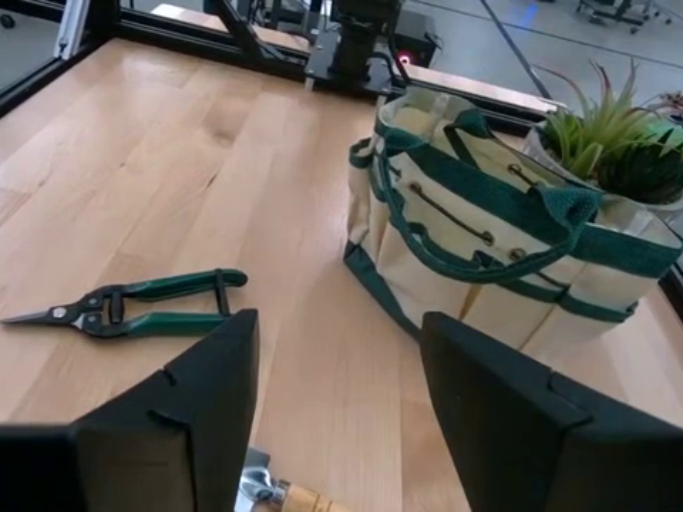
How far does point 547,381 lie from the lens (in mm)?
74

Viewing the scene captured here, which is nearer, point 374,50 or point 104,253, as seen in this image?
point 104,253

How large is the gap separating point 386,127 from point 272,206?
169mm

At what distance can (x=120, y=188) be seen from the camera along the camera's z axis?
0.410m

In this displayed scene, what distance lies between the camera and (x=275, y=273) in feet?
1.254

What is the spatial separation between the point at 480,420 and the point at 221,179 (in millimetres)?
415

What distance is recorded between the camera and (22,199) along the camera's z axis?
0.368 meters

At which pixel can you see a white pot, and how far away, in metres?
(616, 135), 0.355 metres

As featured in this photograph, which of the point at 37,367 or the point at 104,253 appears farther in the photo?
the point at 104,253

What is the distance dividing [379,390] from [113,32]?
624mm

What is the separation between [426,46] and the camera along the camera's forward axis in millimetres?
2082

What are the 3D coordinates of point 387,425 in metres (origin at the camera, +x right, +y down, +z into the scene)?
(0.030, 0.112, 0.309)

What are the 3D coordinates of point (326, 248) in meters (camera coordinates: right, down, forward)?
(-0.015, -0.007, 0.421)

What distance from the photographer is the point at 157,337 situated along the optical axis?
1.013 ft

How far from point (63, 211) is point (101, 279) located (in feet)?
0.289

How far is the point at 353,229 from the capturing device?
39.8 cm

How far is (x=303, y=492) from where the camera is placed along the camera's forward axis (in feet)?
0.833

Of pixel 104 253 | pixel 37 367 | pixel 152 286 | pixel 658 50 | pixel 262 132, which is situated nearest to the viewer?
pixel 37 367
